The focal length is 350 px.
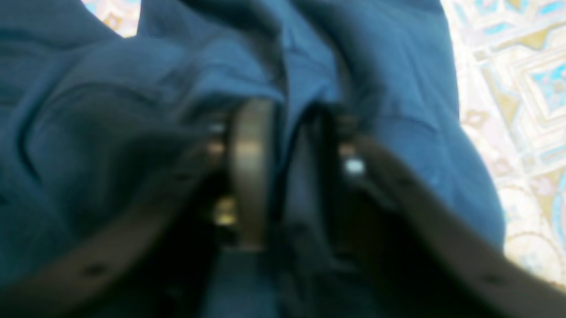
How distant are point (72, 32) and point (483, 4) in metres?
0.263

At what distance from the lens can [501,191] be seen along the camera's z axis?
0.207 metres

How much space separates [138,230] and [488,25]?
25.1 cm

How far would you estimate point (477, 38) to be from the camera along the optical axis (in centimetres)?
22.7

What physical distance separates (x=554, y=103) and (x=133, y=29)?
27.5cm

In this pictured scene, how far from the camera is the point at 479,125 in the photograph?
21.5 centimetres

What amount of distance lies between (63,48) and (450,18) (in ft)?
0.799

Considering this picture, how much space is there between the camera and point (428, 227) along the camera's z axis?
69 millimetres

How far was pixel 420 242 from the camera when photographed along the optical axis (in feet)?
0.214

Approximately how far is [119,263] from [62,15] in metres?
0.210

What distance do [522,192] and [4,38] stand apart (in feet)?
1.051

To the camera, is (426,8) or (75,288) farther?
(426,8)

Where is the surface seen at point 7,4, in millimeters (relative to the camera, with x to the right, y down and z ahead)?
(-167, -94, 211)

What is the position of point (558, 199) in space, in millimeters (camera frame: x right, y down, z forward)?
(164, 24, 205)

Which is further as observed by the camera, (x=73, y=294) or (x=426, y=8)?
(x=426, y=8)

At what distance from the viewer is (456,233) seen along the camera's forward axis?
67 mm

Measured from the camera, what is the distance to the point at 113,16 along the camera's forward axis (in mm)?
237

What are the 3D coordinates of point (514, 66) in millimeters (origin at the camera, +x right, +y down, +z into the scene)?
(150, -60, 222)

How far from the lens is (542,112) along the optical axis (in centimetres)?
21.5

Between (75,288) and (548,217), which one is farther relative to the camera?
(548,217)

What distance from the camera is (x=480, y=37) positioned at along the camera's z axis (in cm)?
22.7
